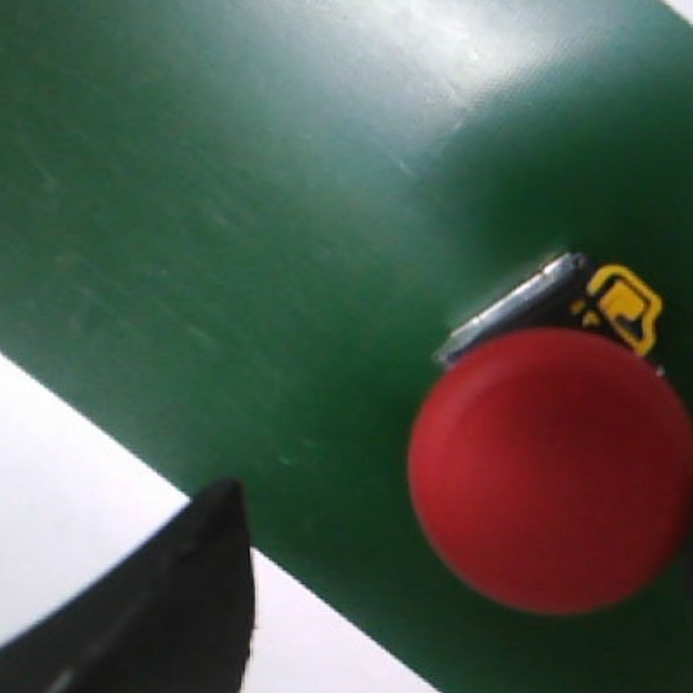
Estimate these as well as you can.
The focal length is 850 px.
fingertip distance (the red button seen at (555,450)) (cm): 1.7
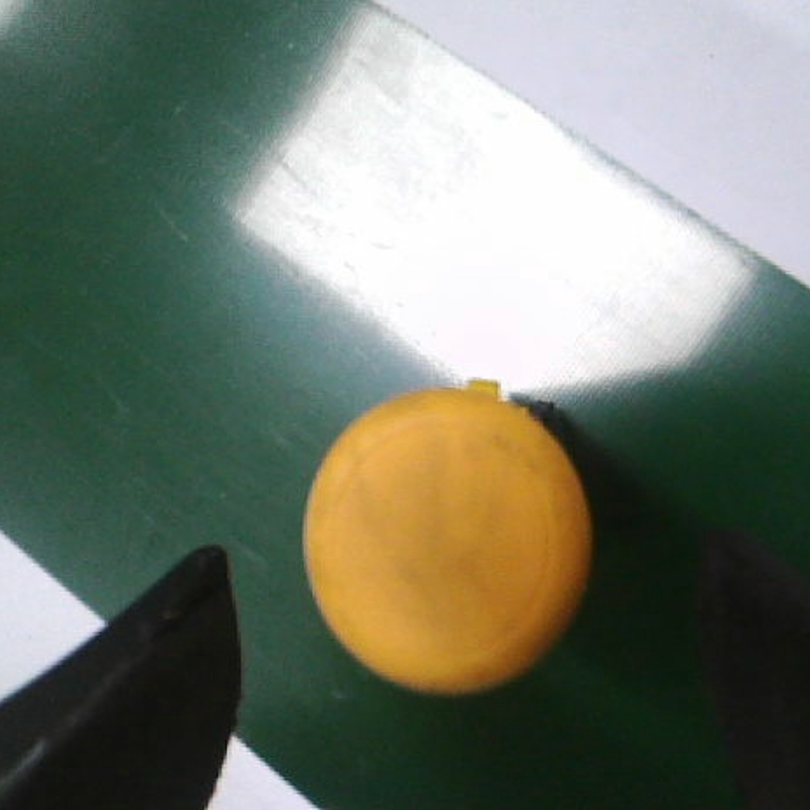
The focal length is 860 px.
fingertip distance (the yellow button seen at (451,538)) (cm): 1.0
